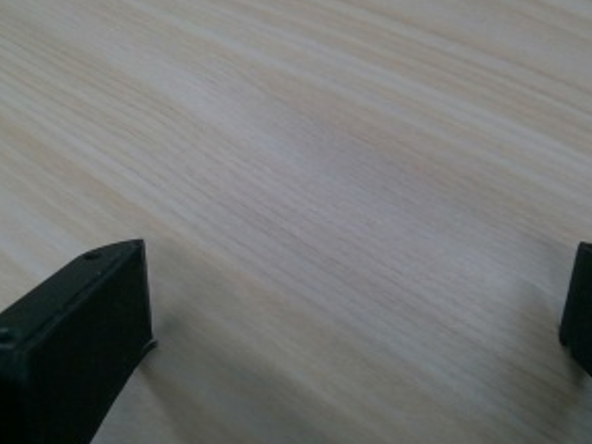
What distance separates point (453, 93) from point (552, 91), in centimetres? -> about 2.8cm
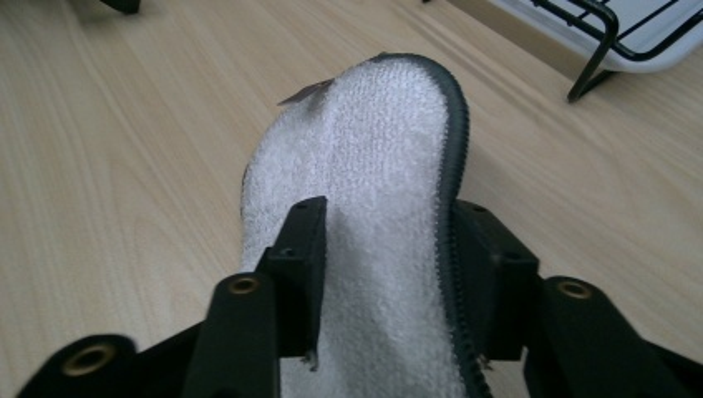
What distance separates point (624, 354) from point (232, 297), in centimetres? -> about 6.1cm
